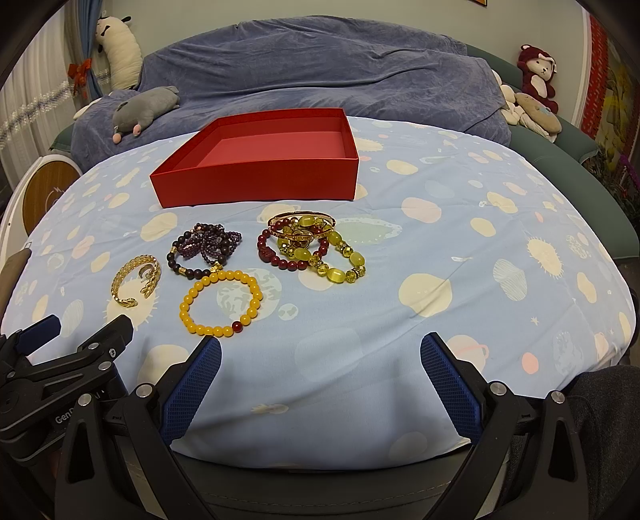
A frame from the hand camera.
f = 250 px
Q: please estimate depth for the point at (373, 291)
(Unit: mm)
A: 185
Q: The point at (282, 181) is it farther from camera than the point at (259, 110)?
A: nope
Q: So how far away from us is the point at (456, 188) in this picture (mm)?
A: 290
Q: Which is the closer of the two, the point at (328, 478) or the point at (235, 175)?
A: point at (328, 478)
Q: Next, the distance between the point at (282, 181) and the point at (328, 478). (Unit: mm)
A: 257
